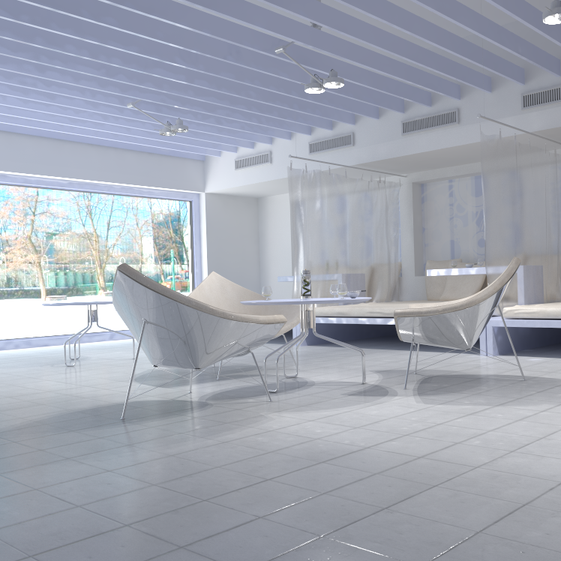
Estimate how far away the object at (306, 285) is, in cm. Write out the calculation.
Edges: (305, 269), (306, 298)
True span: about 18.4 cm
Apparent span = sqrt((306 - 305)^2 + (298 - 269)^2) = 29 px
Focal length: about 670 px
Distance from the camera = focal length * true span / apparent span = 670 * 18.4 / 29 = 425.1 cm
